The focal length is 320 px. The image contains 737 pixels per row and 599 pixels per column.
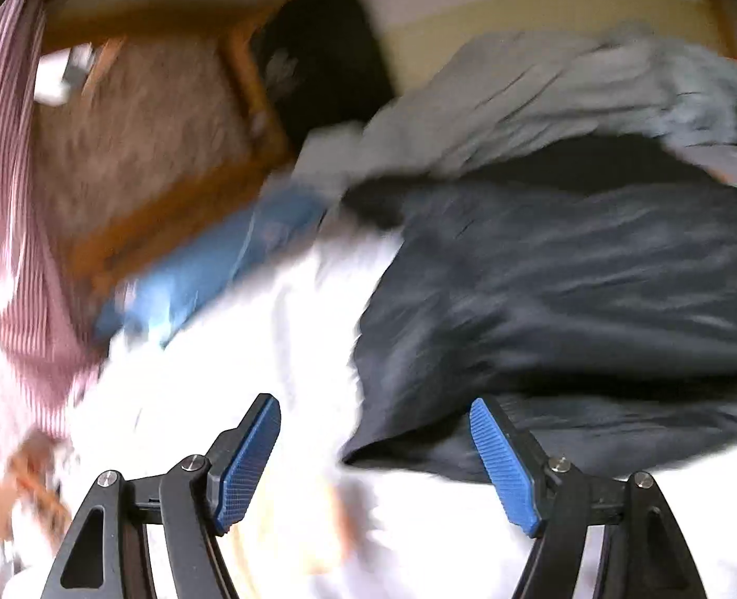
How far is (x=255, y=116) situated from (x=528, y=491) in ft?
4.66

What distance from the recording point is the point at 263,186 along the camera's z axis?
42.60 inches

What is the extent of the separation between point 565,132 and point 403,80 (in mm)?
628

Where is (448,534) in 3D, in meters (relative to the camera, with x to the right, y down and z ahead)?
(0.034, 0.100, 0.108)

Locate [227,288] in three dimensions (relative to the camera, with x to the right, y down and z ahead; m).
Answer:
(-0.252, -0.021, 0.538)

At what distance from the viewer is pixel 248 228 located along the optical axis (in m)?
0.64

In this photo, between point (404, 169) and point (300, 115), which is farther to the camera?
point (300, 115)

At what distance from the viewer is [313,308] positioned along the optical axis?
13.56 inches

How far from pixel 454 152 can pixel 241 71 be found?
0.99 meters

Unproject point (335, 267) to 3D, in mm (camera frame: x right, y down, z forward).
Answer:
(-45, -43, 433)

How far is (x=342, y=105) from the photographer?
40.72 inches

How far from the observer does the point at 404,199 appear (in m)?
0.42

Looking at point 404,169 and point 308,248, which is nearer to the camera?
point 308,248

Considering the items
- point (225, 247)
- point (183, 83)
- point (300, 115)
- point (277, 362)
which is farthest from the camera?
point (300, 115)

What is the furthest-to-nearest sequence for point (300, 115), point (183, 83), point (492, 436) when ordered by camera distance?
1. point (300, 115)
2. point (183, 83)
3. point (492, 436)

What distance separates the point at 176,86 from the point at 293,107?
47.5cm

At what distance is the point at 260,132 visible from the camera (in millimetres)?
1144

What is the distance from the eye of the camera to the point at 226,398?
25.0 centimetres

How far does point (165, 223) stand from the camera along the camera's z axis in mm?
763

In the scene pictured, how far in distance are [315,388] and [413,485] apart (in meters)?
0.11

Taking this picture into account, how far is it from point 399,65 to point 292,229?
0.76 m

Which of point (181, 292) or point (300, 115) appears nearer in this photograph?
point (181, 292)

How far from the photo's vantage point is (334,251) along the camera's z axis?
50.3cm
